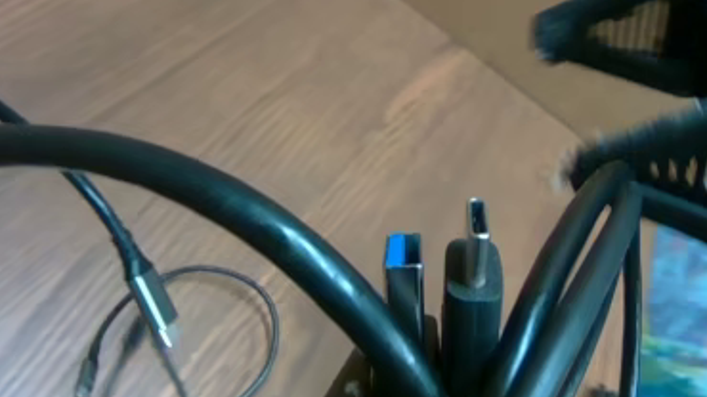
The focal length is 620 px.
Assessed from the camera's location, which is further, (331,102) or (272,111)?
(331,102)

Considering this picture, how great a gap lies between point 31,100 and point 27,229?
0.434 feet

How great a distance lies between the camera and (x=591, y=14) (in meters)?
0.233

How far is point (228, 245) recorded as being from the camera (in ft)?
1.951

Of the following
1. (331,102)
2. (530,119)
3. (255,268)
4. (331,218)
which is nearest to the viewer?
(255,268)

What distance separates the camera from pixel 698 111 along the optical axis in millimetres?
146

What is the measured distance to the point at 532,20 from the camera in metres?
0.853

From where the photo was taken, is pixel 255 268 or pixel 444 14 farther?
pixel 444 14

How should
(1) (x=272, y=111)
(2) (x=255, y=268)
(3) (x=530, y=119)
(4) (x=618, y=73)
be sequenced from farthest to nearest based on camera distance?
1. (3) (x=530, y=119)
2. (1) (x=272, y=111)
3. (2) (x=255, y=268)
4. (4) (x=618, y=73)

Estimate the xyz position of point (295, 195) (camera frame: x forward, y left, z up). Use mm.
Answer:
(657, 57, 4)

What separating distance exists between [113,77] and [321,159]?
0.221 metres

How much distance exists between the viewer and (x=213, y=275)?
1.883ft

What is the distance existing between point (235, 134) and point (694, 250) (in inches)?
31.14

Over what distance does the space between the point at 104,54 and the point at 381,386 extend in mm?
652

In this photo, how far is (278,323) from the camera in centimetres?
57.4

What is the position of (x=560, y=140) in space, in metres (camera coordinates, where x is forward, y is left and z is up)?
(0.914, -0.317, 0.089)

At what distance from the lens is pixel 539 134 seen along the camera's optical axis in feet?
2.945

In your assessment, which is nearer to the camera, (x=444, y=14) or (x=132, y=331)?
(x=132, y=331)

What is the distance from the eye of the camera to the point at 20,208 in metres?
0.540

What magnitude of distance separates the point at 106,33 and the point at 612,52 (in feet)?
1.866

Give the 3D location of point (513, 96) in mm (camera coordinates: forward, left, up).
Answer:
(924, -246, 157)

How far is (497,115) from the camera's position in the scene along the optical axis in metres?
0.879

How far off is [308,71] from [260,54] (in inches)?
2.33
